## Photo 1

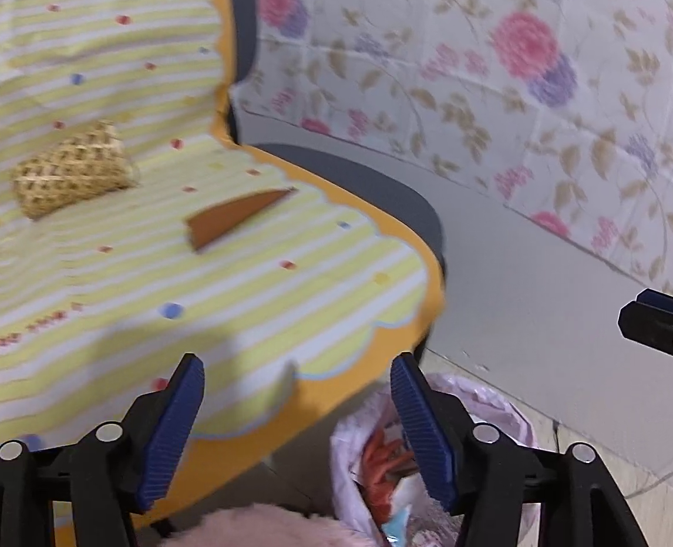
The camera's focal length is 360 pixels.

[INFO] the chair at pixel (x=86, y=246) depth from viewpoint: 272 mm
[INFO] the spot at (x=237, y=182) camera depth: 402 mm
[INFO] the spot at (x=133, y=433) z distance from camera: 70 mm
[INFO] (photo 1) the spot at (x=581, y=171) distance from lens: 466 mm
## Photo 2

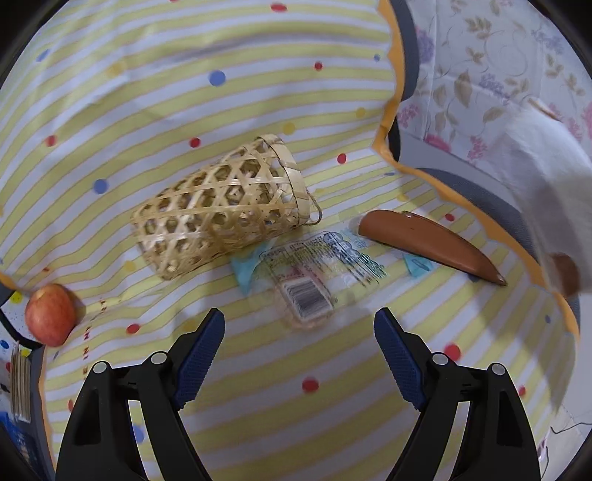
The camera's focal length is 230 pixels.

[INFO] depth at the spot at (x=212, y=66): 130 mm
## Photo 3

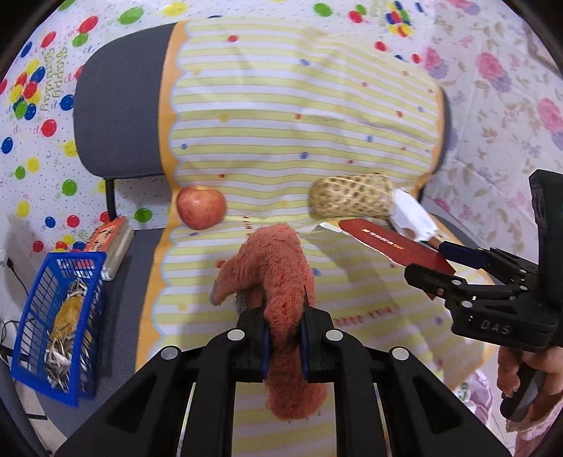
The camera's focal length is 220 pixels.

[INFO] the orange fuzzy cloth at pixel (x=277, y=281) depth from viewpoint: 102 mm
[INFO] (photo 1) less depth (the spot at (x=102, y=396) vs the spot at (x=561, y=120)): the spot at (x=102, y=396)
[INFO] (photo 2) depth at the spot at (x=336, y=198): 243 mm
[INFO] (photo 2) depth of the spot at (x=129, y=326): 157 mm
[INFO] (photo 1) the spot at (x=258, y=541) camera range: 151 mm
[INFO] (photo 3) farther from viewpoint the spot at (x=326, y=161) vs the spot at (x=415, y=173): the spot at (x=415, y=173)
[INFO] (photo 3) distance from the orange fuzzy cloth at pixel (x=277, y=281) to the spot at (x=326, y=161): 311 mm
